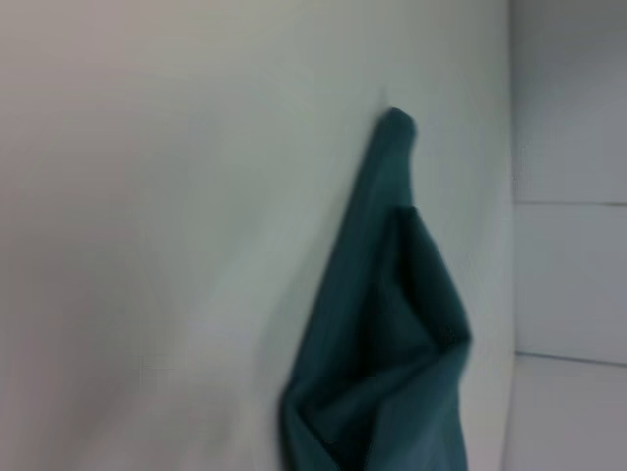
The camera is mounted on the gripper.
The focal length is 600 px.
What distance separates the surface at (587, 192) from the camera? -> About 100.3 cm.
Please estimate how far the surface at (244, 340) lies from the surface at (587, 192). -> Looks like 94.8 cm.
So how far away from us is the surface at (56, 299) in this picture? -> 12.6 cm.
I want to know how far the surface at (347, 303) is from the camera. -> 27.6 cm, roughly.
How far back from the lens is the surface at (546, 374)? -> Estimated at 121.0 cm.
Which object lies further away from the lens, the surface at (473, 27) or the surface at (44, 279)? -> The surface at (473, 27), it's more distant.
